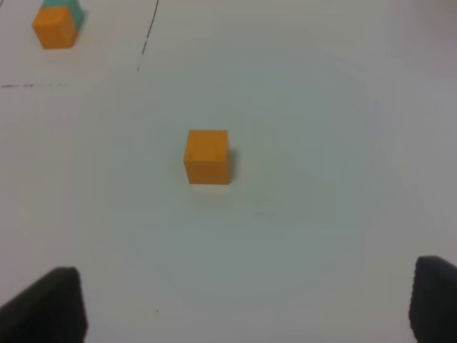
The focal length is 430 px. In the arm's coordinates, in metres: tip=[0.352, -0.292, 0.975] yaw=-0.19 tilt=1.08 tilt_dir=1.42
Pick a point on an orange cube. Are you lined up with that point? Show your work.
Orange cube: at (208, 156)
Going straight down, the gripper lands: below the picture
Gap right in the picture ≈ -0.034 m
Gap up in the picture ≈ 0.221 m
Picture right, in the arm's axes = (cos(yaw), sin(yaw)) = (cos(-0.19), sin(-0.19)) = (0.982, -0.189)
Picture up, in the arm's axes = (-sin(yaw), cos(yaw)) = (0.189, 0.982)
Move = gap right × picture right + gap up × picture up = -0.034 × (0.982, -0.189) + 0.221 × (0.189, 0.982) = (0.008, 0.223) m
New position = tip + move = (0.352, -0.292) + (0.008, 0.223) = (0.360, -0.069) m
Distance to move = √(0.008² + 0.223²) = 0.223 m
Lined up (within 0.02 m)? 0.223 ≥ 0.02, so no
